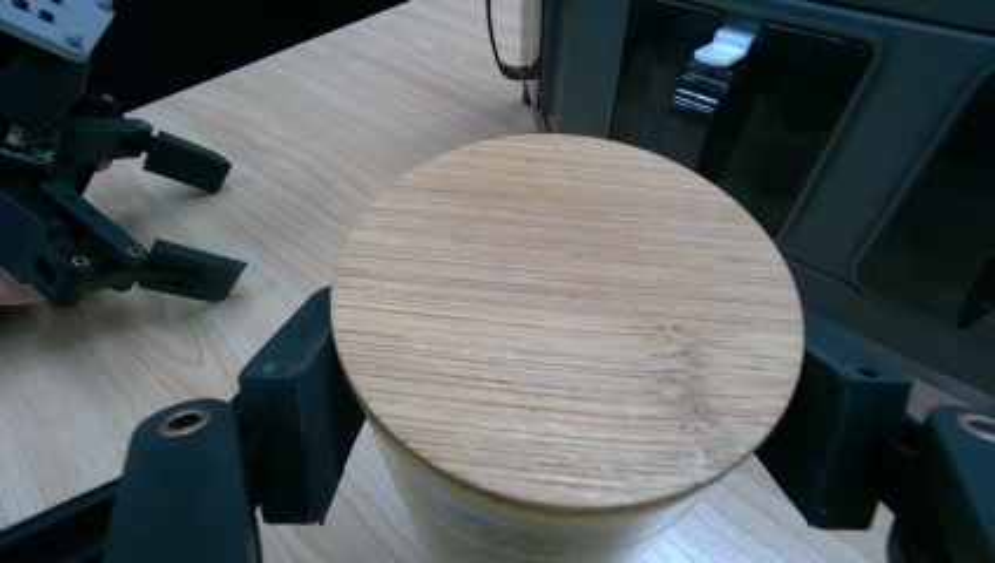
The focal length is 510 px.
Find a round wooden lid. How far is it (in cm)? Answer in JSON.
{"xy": [569, 310], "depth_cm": 6.1}
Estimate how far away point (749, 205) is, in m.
0.201
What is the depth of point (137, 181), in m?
0.321
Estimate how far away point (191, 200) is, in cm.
30.6
